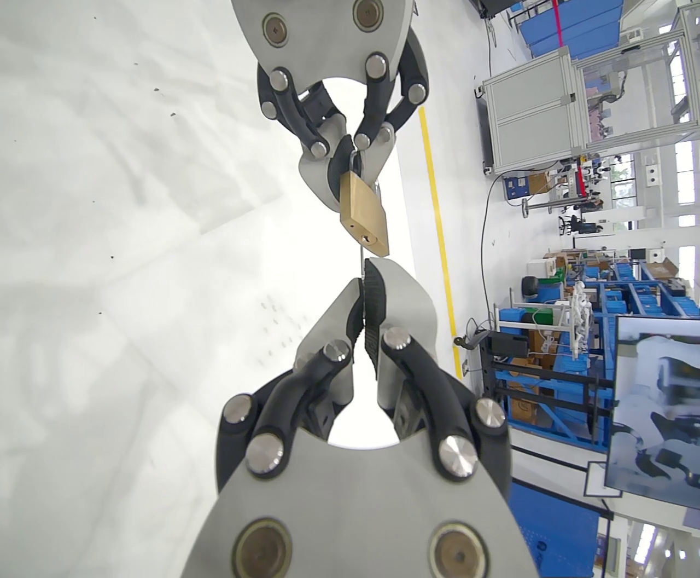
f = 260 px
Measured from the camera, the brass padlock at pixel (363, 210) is 144 mm away.
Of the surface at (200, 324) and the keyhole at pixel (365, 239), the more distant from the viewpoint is the surface at (200, 324).
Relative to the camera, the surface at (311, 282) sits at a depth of 333 mm.
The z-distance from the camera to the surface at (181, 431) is 227 mm.
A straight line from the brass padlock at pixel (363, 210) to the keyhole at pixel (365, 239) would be 17 mm long.
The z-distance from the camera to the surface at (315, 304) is 335 mm.
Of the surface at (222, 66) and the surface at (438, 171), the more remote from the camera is the surface at (438, 171).
